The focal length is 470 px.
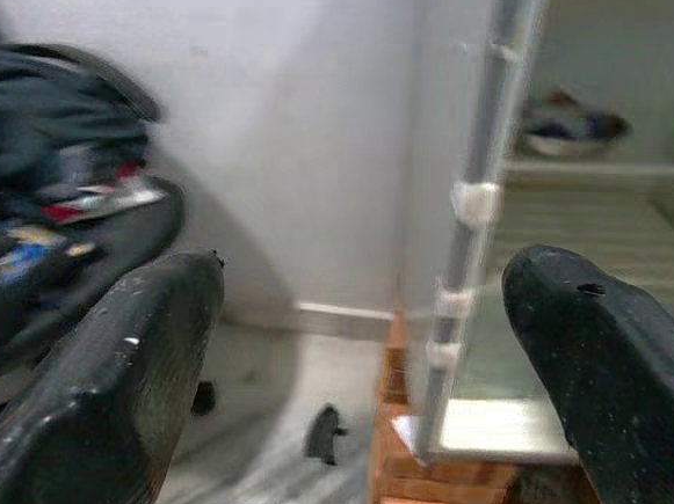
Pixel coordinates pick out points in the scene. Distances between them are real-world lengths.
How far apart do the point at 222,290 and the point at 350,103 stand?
0.796 m

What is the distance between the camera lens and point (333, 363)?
3.548ft

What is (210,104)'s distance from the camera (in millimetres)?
884

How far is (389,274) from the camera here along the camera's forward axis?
3.388ft

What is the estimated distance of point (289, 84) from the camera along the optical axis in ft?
2.782

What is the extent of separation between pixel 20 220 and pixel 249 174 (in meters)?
0.423

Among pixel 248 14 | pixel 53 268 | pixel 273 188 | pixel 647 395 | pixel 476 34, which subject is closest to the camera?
pixel 647 395

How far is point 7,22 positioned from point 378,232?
787 millimetres

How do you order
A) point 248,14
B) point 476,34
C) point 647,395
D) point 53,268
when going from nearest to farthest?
point 647,395
point 476,34
point 53,268
point 248,14

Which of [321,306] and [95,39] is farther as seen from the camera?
[321,306]

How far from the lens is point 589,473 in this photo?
76 millimetres

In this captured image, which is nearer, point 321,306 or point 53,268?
point 53,268

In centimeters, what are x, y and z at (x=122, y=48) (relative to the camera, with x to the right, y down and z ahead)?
(-38.7, -36.8, 85.2)

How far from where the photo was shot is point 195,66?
0.852m

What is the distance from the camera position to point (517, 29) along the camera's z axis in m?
0.351

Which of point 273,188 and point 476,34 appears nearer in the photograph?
point 476,34

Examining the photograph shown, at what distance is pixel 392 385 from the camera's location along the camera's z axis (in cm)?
89.1

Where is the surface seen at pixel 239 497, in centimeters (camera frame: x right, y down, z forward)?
(-17.3, 43.6, 84.1)

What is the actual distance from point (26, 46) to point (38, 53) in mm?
30

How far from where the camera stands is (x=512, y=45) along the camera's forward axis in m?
0.357

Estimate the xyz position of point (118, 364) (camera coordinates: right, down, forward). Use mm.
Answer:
(-28, 15, 61)

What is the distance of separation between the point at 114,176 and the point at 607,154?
677 mm

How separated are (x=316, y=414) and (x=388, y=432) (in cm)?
26.1
